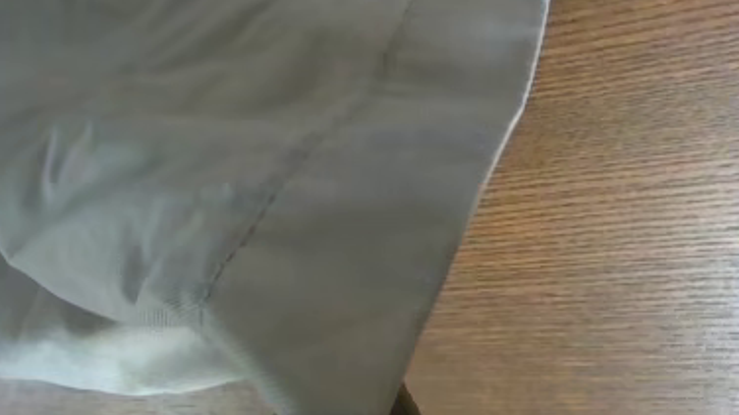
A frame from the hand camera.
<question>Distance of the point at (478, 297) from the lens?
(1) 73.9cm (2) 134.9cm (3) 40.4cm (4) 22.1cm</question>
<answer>4</answer>
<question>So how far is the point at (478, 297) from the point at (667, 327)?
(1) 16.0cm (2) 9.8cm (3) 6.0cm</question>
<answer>3</answer>
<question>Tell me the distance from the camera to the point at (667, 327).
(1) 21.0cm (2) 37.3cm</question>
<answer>1</answer>
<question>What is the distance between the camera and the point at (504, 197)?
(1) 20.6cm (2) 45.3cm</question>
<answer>1</answer>
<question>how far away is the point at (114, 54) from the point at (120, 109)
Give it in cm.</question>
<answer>1.9cm.</answer>
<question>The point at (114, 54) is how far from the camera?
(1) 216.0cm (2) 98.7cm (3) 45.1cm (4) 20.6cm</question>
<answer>4</answer>
